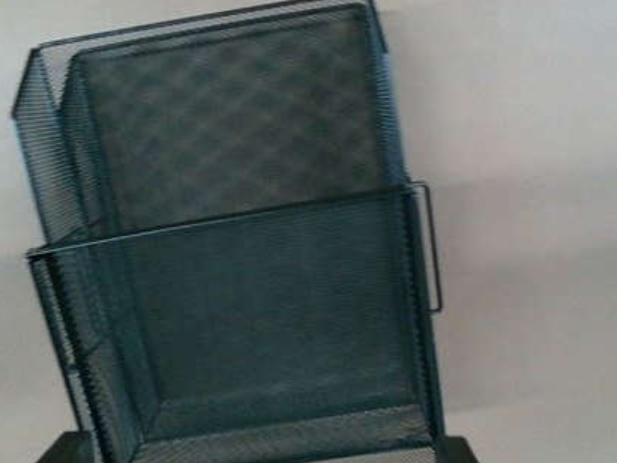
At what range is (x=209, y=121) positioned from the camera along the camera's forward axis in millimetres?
493

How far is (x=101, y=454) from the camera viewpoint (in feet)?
1.350

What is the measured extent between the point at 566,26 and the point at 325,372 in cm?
36.6

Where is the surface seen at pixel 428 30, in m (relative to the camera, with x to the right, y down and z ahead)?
(0.099, -0.165, 0.481)

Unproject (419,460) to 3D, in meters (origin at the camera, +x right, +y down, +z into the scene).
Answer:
(0.079, 0.163, 0.411)

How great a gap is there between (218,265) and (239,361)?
94mm

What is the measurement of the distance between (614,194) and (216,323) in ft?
1.225

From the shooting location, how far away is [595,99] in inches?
19.43

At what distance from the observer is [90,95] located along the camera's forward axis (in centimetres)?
48.4

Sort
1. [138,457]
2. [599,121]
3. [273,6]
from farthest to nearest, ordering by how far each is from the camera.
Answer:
[599,121] > [138,457] > [273,6]

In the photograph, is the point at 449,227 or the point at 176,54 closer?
the point at 176,54

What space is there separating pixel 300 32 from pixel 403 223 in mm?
194

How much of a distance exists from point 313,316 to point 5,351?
28.9cm

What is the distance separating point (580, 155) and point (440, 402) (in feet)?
0.831

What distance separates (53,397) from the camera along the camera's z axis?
1.796ft

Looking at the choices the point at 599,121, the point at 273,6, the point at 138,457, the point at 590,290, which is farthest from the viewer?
the point at 590,290

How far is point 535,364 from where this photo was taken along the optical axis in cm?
54.5

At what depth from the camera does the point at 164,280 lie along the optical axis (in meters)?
0.520

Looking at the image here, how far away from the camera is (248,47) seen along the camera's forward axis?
0.480 metres

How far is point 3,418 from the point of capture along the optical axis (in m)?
0.552

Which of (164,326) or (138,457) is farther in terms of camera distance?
(164,326)

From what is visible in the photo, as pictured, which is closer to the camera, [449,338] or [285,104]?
[285,104]

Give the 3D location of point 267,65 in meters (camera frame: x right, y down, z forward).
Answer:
(-0.034, -0.138, 0.484)
